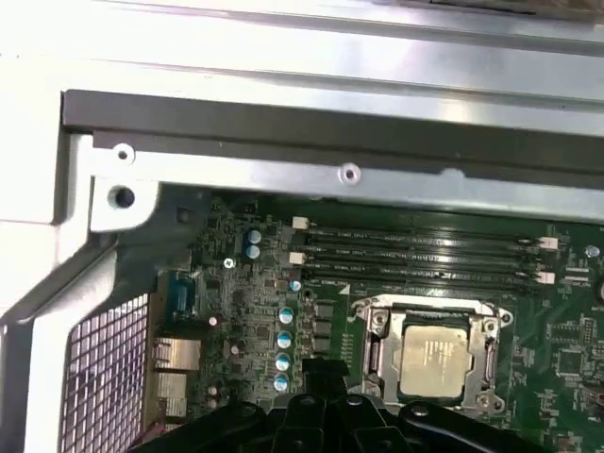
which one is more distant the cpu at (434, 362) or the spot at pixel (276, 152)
cpu at (434, 362)

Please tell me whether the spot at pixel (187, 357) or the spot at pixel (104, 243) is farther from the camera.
spot at pixel (187, 357)

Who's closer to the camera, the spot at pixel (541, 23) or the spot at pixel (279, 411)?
spot at pixel (279, 411)

